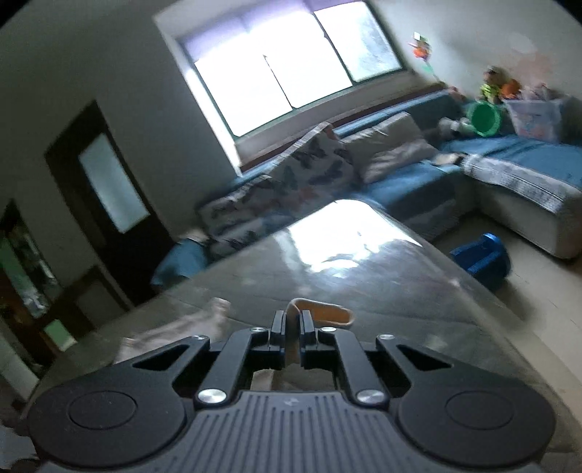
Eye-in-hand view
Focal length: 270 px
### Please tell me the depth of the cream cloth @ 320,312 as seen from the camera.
16.7 centimetres.

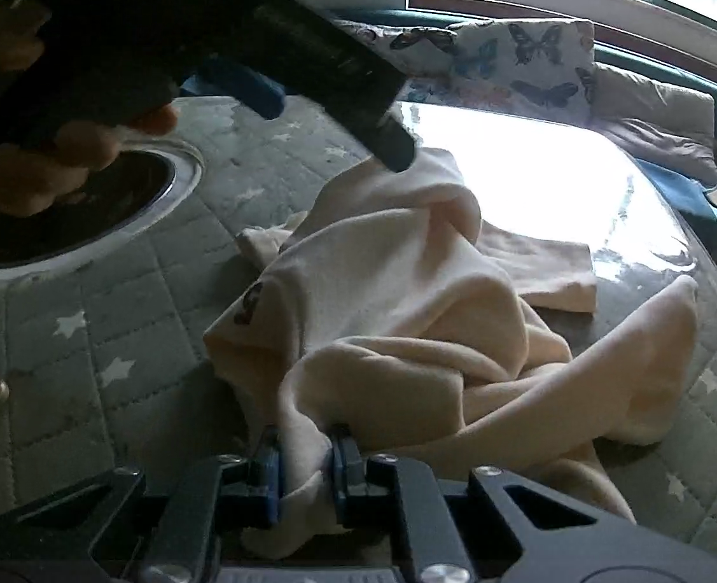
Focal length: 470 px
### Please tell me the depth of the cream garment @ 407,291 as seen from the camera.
18.5 centimetres.

